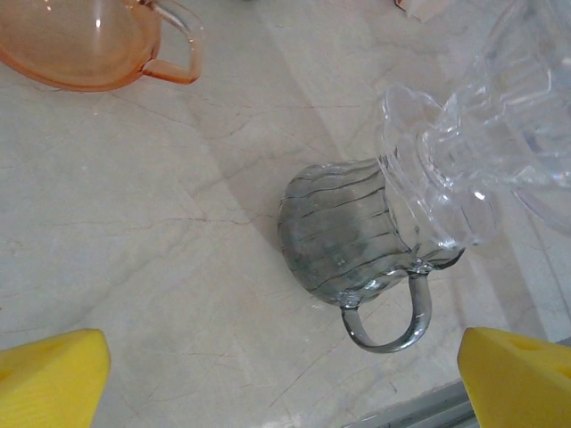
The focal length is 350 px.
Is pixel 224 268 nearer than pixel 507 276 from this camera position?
Yes

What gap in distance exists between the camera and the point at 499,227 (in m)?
0.421

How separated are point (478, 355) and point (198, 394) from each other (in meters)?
0.166

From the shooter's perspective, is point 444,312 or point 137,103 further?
point 444,312

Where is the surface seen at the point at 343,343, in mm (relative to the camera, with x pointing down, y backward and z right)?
(96, -262, 48)

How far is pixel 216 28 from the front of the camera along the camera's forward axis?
0.276m

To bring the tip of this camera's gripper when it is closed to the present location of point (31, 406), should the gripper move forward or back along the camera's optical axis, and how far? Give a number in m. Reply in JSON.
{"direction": "back", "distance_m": 0.027}

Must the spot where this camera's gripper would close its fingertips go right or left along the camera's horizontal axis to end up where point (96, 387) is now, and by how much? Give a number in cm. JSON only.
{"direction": "left", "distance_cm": 4.8}

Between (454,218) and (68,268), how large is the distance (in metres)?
0.203

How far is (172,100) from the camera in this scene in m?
0.240

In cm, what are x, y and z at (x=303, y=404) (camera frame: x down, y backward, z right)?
(12.6, -23.3, 1.6)

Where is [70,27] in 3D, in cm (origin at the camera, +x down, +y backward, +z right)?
(-11.6, -21.4, -13.0)

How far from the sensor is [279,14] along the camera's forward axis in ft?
1.044

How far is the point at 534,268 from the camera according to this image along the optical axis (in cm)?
44.2

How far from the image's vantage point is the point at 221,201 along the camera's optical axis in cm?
24.0

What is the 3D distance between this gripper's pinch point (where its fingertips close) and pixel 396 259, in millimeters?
120

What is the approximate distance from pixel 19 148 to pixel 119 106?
6.1cm

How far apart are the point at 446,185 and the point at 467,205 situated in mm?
14

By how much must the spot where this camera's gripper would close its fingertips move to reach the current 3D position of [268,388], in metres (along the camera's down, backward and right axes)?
(0.076, -0.130, -0.008)

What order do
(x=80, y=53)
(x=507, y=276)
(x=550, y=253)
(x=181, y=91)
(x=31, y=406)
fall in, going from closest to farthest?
(x=31, y=406)
(x=80, y=53)
(x=181, y=91)
(x=507, y=276)
(x=550, y=253)

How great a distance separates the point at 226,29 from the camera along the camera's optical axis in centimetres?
28.2

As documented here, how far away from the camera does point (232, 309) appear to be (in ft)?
0.735

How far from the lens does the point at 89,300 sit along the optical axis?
185 millimetres

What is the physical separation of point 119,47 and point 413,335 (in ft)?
0.807

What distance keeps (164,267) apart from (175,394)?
0.235 feet

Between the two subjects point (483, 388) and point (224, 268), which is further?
point (224, 268)

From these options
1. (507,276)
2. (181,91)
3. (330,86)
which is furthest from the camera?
(507,276)
